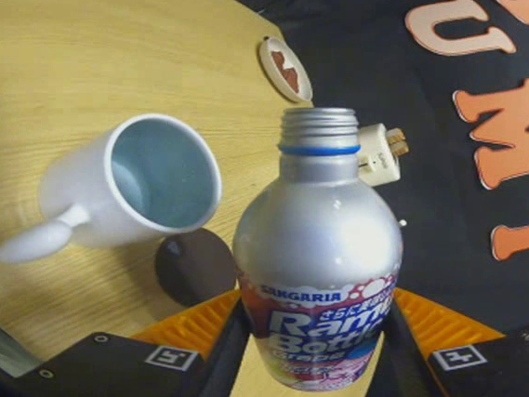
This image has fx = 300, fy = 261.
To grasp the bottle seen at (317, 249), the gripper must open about 6.1 centimeters.
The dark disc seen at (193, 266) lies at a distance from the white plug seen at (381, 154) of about 46.9 centimeters.
